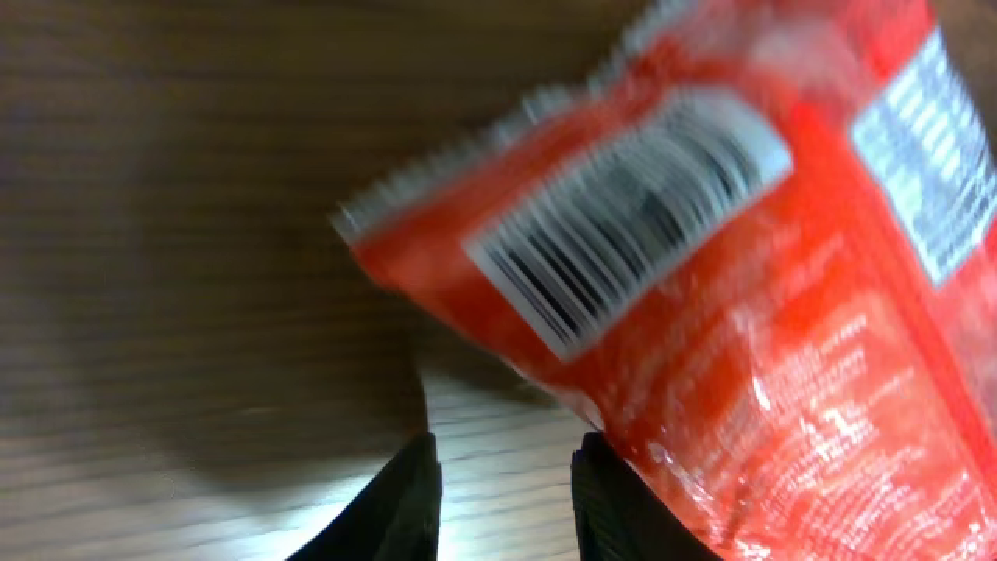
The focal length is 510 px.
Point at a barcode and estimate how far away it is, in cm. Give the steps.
Position in the image: (580, 250)
Opposite edges: (514, 307), (752, 109)
Apparent span = √((752 - 514)² + (307 - 109)²) = 310 px
True span ≈ 4.5 cm
Depth = focal length · true span / apparent span = 510 · 4.5 / 310 = 7.4 cm
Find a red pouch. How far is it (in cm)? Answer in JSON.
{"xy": [704, 240], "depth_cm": 7.1}
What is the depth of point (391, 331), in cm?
9.5
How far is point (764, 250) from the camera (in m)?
0.075
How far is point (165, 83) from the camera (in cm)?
7.6
